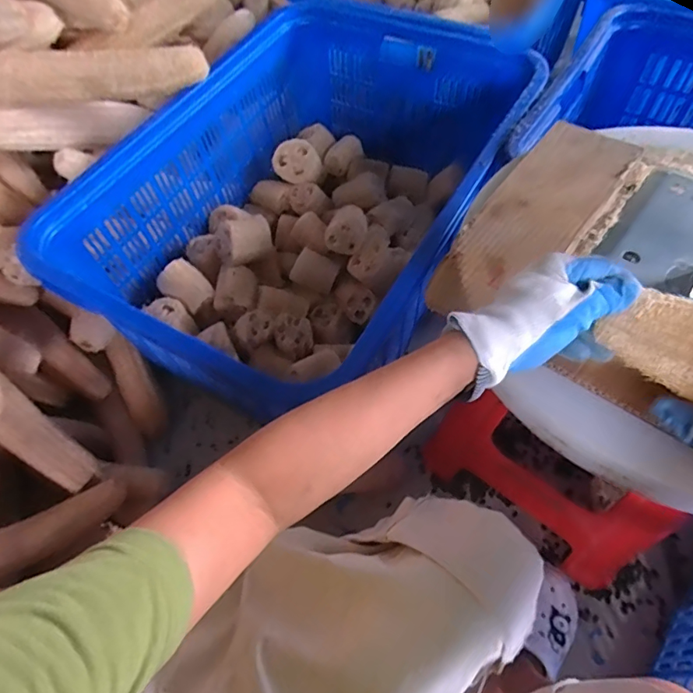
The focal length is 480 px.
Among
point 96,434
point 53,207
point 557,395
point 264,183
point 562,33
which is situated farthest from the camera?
point 562,33

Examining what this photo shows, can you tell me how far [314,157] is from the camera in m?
1.07

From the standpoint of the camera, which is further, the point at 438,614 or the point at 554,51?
the point at 554,51

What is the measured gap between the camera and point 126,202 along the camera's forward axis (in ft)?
2.90

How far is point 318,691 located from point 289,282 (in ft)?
2.60

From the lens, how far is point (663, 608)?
778 mm

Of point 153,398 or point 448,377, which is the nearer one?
point 448,377

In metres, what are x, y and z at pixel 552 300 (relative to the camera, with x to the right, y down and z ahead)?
(0.152, -0.034, 0.359)

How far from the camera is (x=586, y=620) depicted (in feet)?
2.48

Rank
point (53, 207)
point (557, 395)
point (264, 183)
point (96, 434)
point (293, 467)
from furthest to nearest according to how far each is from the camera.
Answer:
point (264, 183), point (96, 434), point (53, 207), point (557, 395), point (293, 467)

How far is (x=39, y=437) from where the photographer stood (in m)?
0.72

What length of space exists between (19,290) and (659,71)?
1314 millimetres

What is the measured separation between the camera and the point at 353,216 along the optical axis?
0.98 meters

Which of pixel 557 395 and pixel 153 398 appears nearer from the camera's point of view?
pixel 557 395

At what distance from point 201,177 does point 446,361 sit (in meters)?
0.83

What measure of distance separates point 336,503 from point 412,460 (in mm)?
163

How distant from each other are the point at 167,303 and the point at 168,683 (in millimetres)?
650

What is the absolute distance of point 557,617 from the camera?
2.314ft

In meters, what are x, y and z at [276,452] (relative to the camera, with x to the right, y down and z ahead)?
(-0.048, 0.073, 0.328)

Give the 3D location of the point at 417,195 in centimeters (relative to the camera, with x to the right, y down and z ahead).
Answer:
(17.1, -36.0, 117.5)

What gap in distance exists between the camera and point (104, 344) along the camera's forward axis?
922 mm

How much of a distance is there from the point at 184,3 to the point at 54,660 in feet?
4.25

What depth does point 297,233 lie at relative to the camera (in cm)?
101.6
